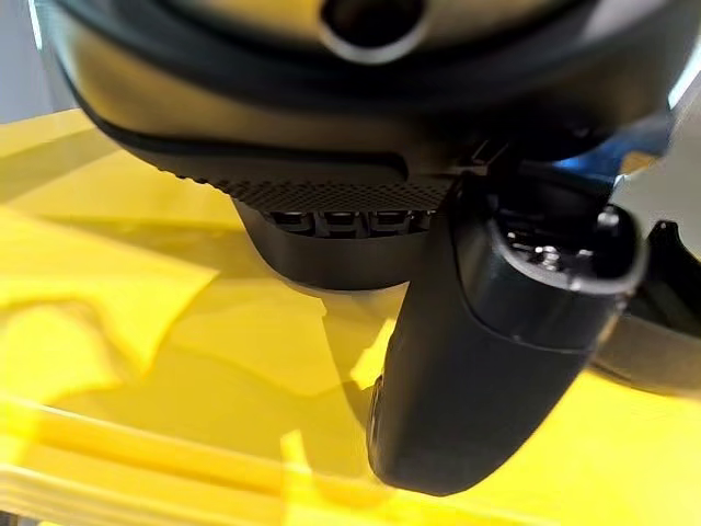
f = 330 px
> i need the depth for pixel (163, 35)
40 millimetres
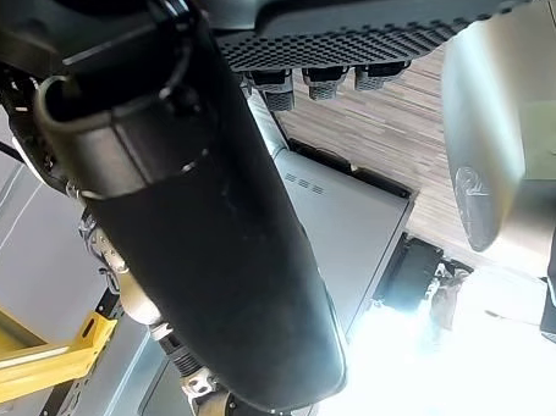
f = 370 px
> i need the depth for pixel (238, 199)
69 millimetres
